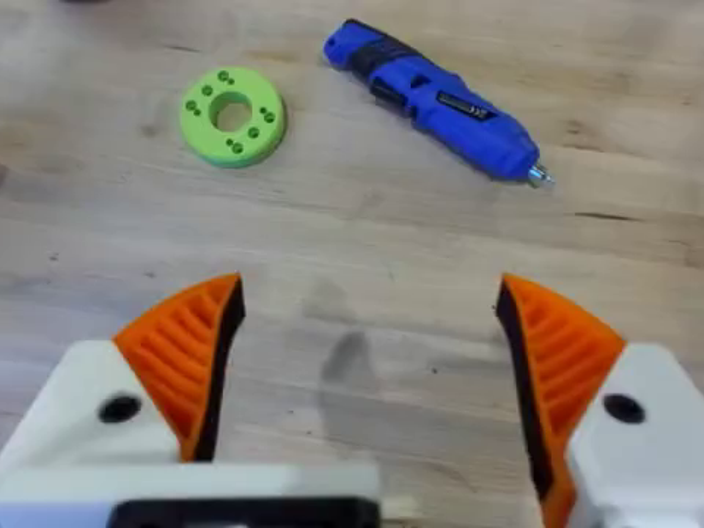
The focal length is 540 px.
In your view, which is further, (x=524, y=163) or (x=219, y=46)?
(x=219, y=46)

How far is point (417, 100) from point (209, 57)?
203 mm

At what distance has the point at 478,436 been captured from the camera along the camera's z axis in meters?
0.428

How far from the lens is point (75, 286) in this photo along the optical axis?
1.505ft

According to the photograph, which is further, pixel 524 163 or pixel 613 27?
pixel 613 27

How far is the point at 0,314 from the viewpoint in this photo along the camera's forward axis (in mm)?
456

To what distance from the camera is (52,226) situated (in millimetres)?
469

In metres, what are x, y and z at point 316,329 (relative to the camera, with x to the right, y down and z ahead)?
(-0.030, 0.054, 0.447)

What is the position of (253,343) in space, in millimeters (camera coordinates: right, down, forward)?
(-82, 66, 446)

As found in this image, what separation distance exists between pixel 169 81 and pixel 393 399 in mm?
348

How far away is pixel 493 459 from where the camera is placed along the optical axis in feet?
1.392

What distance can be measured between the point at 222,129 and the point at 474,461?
35.1 centimetres

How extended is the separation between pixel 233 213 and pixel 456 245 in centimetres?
19.4

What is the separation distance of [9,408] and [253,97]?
1.074 feet

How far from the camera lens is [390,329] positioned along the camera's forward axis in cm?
44.5

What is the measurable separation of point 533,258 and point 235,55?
0.325 metres

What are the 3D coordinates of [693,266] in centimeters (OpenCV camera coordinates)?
(28.7, 0.2, 44.8)

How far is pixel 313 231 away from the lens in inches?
18.20

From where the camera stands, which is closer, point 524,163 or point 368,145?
point 524,163

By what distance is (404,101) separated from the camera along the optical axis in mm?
444

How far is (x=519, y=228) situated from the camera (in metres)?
0.458
